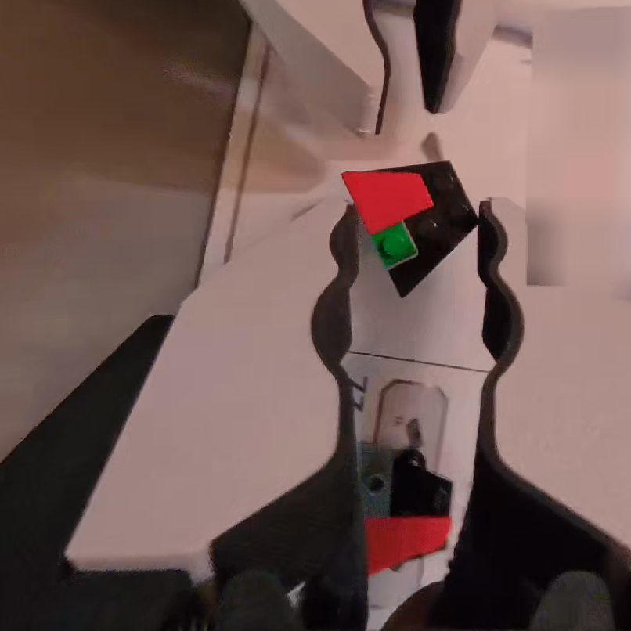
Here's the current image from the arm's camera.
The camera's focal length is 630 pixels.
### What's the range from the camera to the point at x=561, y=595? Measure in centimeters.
About 5.9 centimeters.

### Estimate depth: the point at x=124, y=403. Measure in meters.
About 0.086 meters.

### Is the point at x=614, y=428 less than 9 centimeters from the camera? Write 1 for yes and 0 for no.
1

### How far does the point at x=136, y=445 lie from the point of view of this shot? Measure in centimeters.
About 8.1 centimeters.

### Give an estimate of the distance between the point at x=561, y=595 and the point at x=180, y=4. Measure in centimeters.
About 15.7 centimeters.

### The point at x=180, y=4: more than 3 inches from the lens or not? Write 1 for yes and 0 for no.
1

